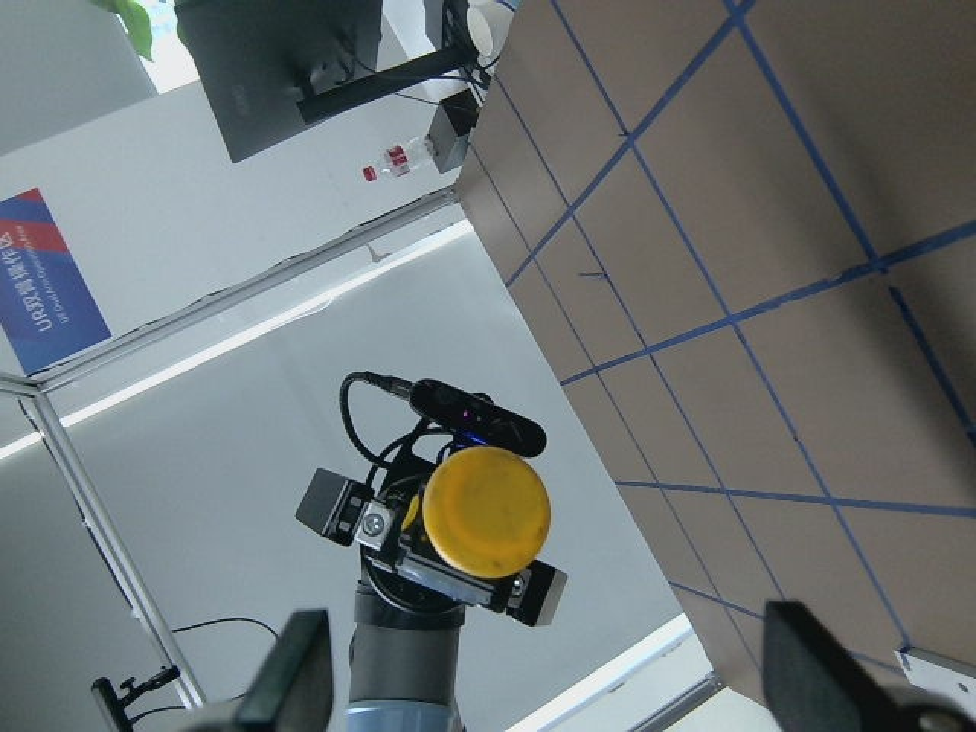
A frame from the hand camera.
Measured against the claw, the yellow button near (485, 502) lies left.
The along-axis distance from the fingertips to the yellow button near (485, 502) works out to 2.2 inches.
